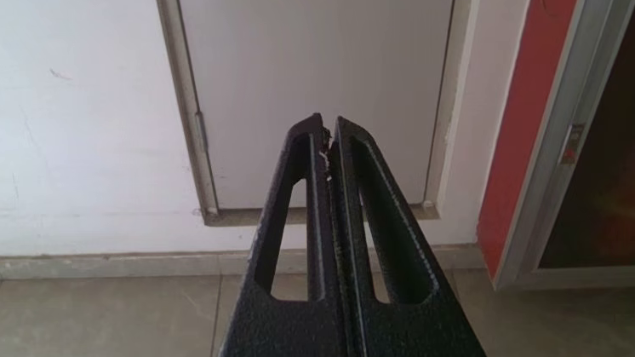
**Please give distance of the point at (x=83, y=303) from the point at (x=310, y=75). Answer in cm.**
84.0 centimeters

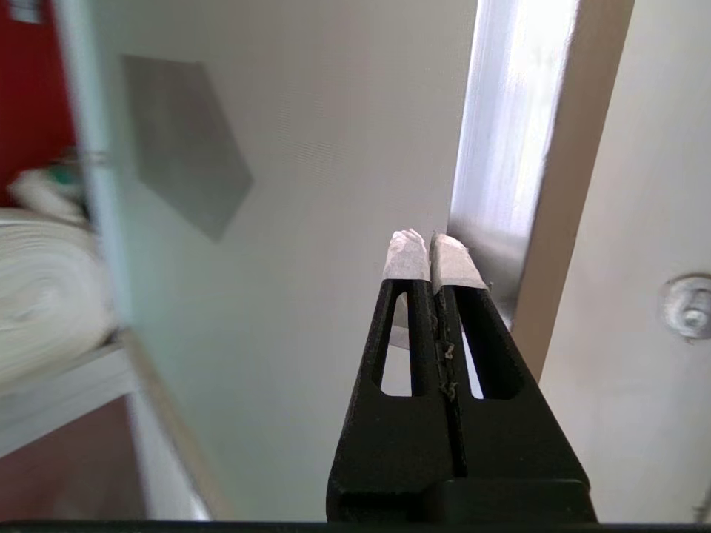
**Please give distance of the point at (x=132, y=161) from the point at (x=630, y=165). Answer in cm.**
49.7 centimeters

